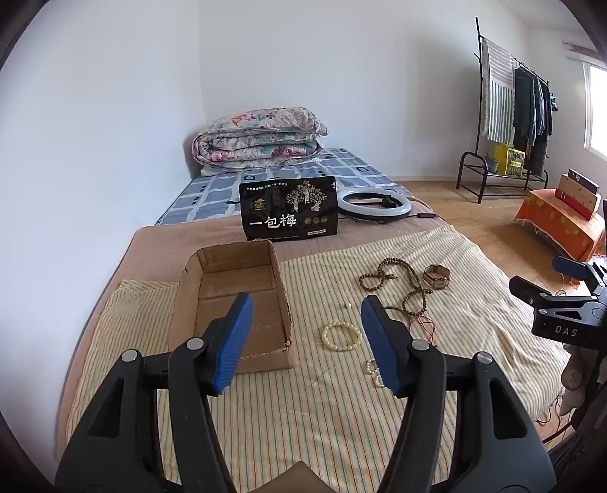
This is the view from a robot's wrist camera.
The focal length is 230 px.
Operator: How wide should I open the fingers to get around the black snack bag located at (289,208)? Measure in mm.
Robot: Approximately 149mm.
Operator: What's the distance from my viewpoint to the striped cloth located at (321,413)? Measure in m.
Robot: Approximately 0.238m.
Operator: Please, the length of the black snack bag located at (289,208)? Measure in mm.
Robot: Approximately 234mm.
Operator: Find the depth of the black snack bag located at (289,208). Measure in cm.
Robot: Approximately 56.2cm.
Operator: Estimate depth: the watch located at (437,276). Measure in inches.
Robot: Approximately 17.3in.
